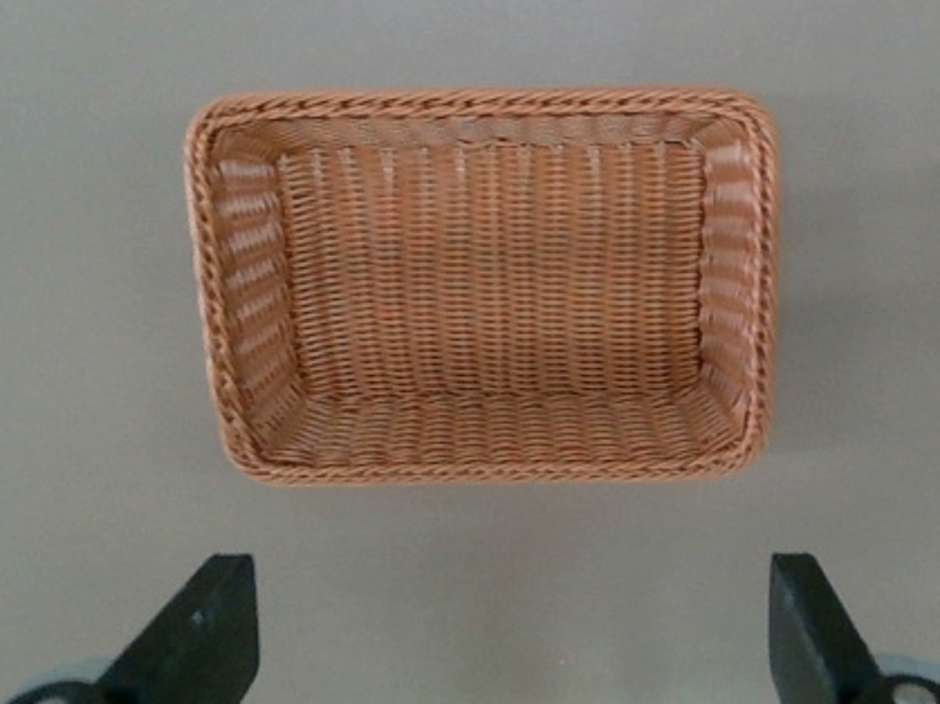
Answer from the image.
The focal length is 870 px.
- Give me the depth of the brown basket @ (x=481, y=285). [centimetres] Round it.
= 58
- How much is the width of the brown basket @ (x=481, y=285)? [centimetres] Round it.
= 24
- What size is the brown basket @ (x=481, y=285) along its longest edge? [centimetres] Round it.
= 34
